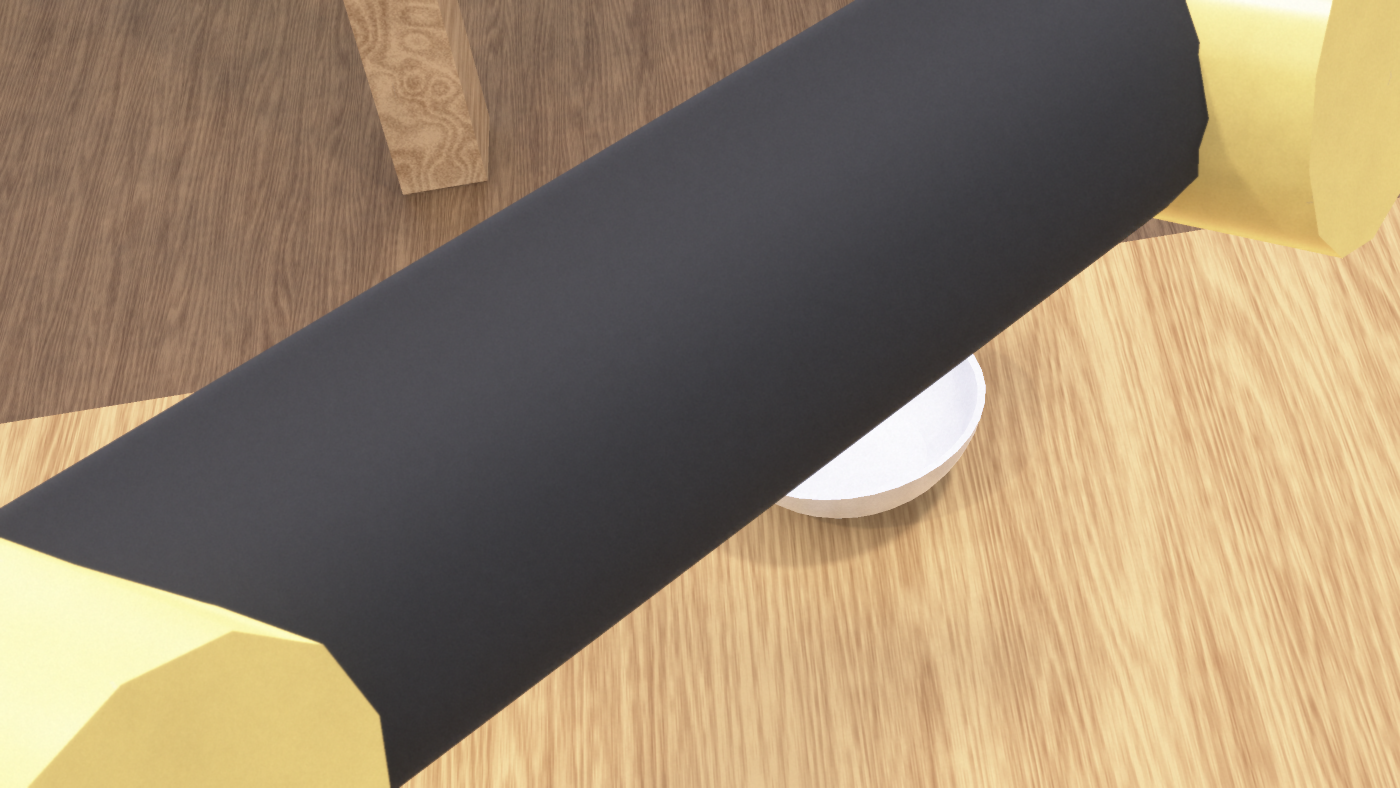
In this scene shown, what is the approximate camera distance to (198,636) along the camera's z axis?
354 millimetres

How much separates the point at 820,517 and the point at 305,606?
23.62 inches

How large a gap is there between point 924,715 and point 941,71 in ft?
1.437

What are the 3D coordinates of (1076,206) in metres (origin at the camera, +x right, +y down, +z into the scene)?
(0.076, -0.038, 0.514)

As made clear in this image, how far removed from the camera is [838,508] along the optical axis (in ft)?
3.102

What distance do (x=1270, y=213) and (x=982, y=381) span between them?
0.421m

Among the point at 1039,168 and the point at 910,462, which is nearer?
the point at 1039,168

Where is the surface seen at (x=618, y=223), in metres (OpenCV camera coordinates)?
(-0.015, -0.030, 0.454)

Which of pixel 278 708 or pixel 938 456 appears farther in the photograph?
pixel 938 456

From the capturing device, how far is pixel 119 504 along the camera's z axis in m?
0.395

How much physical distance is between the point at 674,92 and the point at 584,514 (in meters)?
1.916

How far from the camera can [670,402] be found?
44.0 centimetres

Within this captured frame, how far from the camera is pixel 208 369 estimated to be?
2.131 m

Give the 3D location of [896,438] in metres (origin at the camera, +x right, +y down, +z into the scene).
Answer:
(0.077, 0.018, 1.003)

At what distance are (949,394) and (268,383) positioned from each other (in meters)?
0.601

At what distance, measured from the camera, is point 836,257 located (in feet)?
1.536

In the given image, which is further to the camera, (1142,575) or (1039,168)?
(1142,575)

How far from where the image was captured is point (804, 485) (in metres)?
0.992

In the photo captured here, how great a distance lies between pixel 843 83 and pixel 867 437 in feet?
1.715

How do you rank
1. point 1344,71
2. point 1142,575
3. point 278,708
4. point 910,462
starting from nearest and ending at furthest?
point 278,708 → point 1344,71 → point 1142,575 → point 910,462

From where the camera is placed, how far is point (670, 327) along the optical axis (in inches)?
17.48

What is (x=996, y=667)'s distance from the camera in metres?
0.910

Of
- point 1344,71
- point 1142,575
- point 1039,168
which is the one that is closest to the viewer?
point 1039,168
